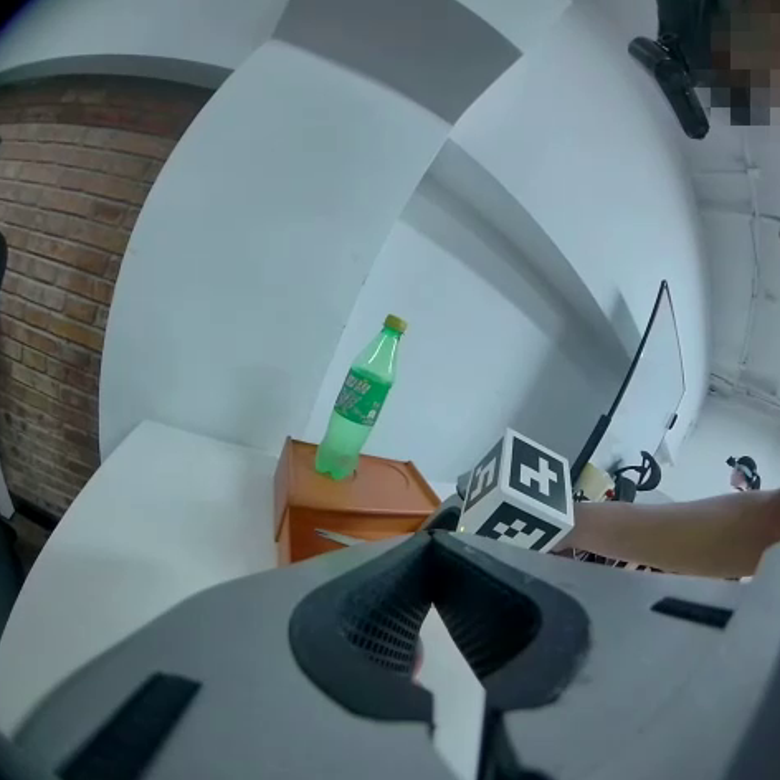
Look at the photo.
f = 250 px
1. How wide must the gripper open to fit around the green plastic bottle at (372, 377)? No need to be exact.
6 centimetres.
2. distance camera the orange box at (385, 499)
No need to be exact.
36 centimetres.
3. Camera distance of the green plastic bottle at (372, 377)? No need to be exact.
30 centimetres.
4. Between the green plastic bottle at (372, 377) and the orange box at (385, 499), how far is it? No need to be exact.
18 centimetres.
